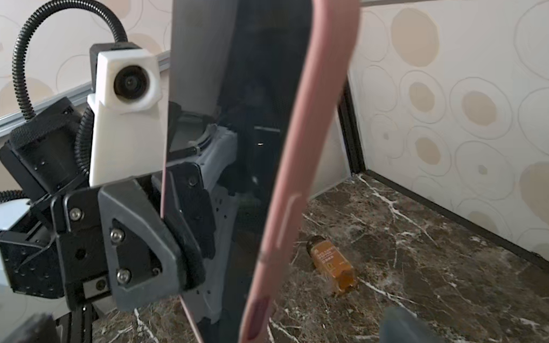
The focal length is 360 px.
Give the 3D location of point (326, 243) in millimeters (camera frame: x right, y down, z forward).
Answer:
(90, 120, 722)

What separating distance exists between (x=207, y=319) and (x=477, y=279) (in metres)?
0.612

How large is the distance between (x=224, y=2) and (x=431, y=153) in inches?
30.57

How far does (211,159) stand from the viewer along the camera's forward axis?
116 millimetres

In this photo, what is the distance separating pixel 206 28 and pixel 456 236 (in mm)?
730

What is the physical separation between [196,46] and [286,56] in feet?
0.149

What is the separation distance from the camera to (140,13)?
0.666m

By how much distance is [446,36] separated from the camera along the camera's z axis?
0.636m

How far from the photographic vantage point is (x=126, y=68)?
0.192 metres

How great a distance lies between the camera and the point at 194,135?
0.123 metres

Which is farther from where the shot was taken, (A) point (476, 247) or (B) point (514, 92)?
(A) point (476, 247)

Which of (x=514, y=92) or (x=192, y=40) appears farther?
(x=514, y=92)

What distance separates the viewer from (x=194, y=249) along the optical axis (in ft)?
0.484

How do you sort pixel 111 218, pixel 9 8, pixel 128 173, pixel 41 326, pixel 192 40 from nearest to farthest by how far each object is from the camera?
1. pixel 41 326
2. pixel 192 40
3. pixel 111 218
4. pixel 128 173
5. pixel 9 8

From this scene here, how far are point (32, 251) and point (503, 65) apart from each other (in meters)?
0.650

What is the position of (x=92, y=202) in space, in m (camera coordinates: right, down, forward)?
(-0.105, 0.017, 0.200)

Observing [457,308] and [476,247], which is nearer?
[457,308]

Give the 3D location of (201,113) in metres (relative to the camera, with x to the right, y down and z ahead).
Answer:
(-0.024, -0.018, 0.114)

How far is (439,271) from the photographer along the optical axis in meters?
0.677

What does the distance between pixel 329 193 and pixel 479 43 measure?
44.5 cm

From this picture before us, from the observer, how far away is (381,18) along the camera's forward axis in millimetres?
729

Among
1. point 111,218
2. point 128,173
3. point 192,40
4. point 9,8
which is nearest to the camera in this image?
point 192,40

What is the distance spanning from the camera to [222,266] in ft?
0.415
